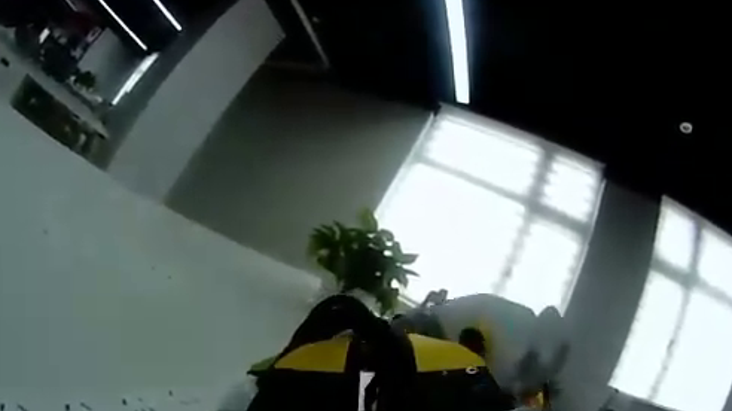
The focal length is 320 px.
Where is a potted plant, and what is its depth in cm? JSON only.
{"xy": [363, 256], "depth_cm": 95.8}
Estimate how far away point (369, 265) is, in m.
0.95
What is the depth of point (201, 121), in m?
2.40
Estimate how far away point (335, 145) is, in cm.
287.4
